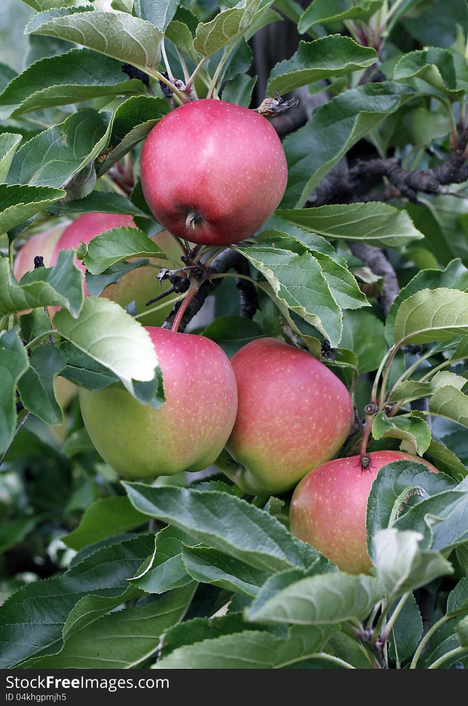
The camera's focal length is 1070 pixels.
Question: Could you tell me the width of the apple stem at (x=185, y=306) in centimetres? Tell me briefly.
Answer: roughly 0.3 centimetres

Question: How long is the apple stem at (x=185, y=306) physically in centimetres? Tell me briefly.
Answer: 3.0 centimetres, roughly.

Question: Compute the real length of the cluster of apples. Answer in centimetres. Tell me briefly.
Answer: Around 24.9 centimetres, longest side.

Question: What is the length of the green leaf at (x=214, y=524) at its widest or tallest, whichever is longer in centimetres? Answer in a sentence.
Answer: I'd guess 8.5 centimetres.

